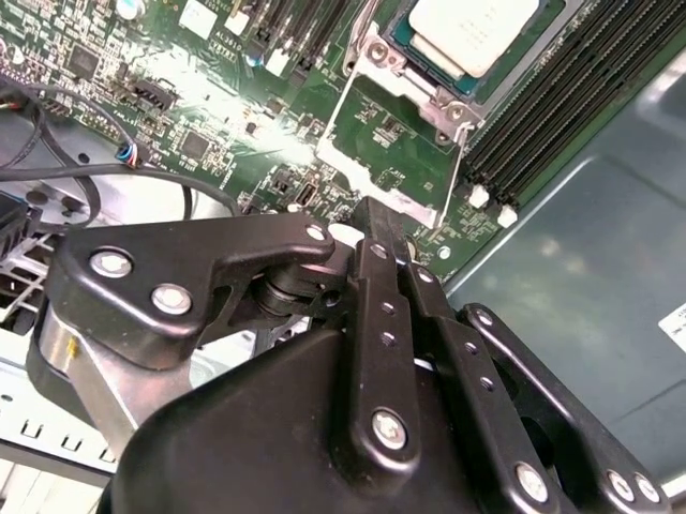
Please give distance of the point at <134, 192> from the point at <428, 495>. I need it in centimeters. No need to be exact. 23 centimeters.
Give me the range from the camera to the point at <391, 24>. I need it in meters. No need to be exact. 0.18 meters.
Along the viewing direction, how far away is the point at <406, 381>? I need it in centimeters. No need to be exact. 7 centimeters.
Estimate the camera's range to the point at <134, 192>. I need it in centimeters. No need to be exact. 24 centimeters.
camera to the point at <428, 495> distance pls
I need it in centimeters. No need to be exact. 6 centimeters.
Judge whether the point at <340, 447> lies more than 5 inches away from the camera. No.
